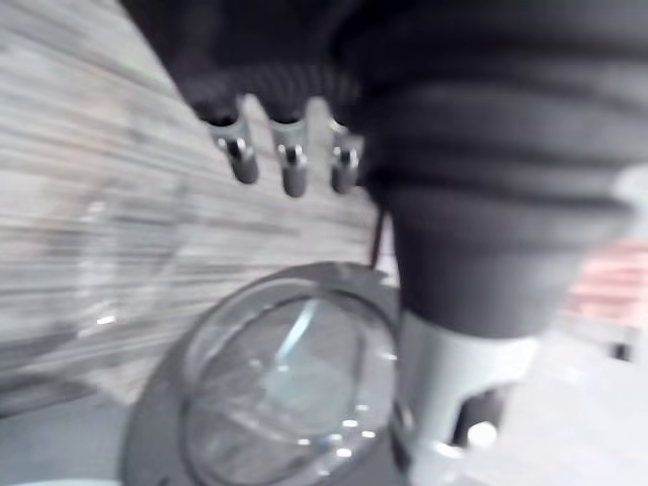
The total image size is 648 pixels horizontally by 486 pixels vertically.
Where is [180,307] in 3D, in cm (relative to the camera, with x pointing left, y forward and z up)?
(37.9, 76.3, -14.0)

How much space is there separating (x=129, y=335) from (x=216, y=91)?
74.8 cm

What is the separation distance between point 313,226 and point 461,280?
113.4cm

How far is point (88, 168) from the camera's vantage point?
0.572 m

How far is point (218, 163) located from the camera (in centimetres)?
80.0

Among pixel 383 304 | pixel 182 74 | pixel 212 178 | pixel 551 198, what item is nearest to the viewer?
pixel 551 198

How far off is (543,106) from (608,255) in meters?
1.292

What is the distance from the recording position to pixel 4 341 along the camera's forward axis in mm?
498

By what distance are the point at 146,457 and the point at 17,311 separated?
372 mm

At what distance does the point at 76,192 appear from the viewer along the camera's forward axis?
0.561 m

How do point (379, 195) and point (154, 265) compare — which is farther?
point (154, 265)

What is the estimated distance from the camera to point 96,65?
0.562m

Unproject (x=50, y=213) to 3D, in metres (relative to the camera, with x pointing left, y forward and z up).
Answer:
(0.492, 0.532, 0.065)

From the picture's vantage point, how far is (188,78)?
0.273ft

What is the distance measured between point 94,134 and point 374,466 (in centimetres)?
70.4

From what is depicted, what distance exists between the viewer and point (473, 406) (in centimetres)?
6.6

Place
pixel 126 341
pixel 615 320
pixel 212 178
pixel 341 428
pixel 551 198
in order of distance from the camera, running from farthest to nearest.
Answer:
1. pixel 615 320
2. pixel 212 178
3. pixel 126 341
4. pixel 341 428
5. pixel 551 198

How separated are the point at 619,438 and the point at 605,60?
4.969ft

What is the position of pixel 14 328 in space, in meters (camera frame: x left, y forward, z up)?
(0.534, 0.508, -0.131)

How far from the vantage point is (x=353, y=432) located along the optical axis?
34.2 centimetres

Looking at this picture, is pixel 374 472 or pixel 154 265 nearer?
pixel 374 472

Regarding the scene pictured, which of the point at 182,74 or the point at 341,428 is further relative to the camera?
the point at 341,428

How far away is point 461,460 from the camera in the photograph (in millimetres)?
75
